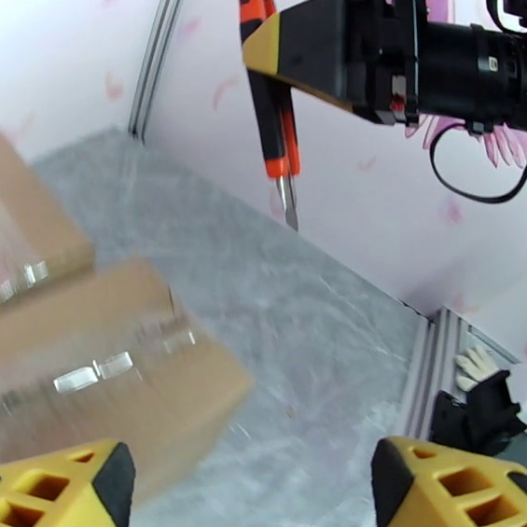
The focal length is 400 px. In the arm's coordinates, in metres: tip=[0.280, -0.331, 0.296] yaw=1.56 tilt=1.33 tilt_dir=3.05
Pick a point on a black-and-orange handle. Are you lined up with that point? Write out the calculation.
Black-and-orange handle: pixel (270, 93)
Where the gripper would land if it went straight down: (186, 524)
Gap right in the picture: about -0.003 m
Gap up in the picture: about 0.186 m
Picture right, in the arm's axes = (cos(yaw), sin(yaw)) = (cos(1.56), sin(1.56)) = (0.011, 1.000)
Picture up, in the arm's axes = (-sin(yaw), cos(yaw)) = (-1.000, 0.011)
Move = gap right * picture right + gap up * picture up = -0.003 * (0.011, 1.000) + 0.186 * (-1.000, 0.011) = (-0.186, -0.001) m
Goal = tip + move = (0.280, -0.331) + (-0.186, -0.001) = (0.094, -0.332) m
Length of the move = sqrt((-0.186)^2 + (-0.001)^2) = 0.186 m
Lined up (within 0.02 m)? 0.186 >= 0.02, so no
